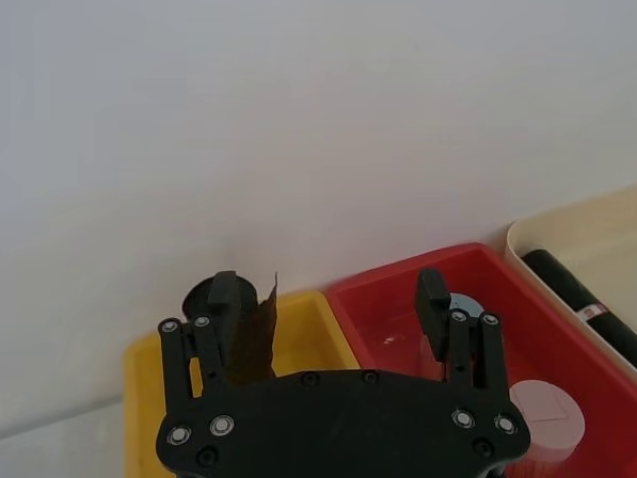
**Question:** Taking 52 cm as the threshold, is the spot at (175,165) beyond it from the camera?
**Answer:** Nope.

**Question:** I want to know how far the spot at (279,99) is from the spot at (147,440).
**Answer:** 27.0 cm.

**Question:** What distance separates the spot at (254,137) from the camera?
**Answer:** 30.1 cm.

